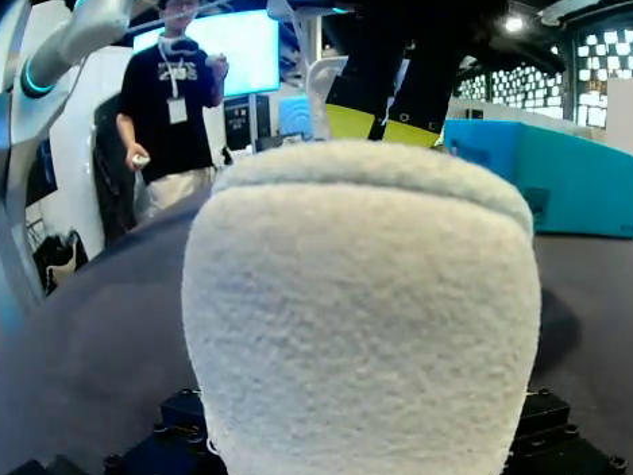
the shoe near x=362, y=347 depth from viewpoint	1.5 inches
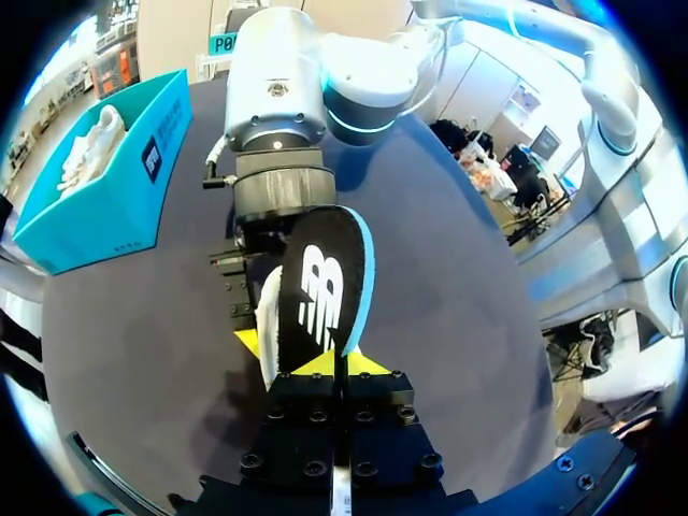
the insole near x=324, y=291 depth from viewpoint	4.5 inches
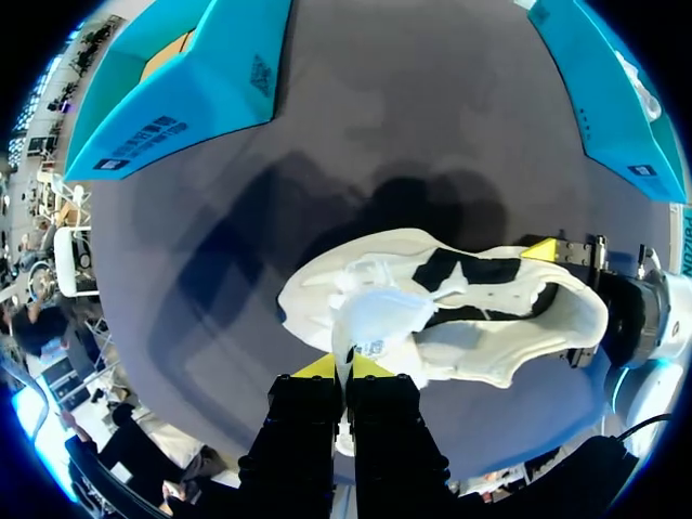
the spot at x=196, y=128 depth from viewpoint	7.2 inches
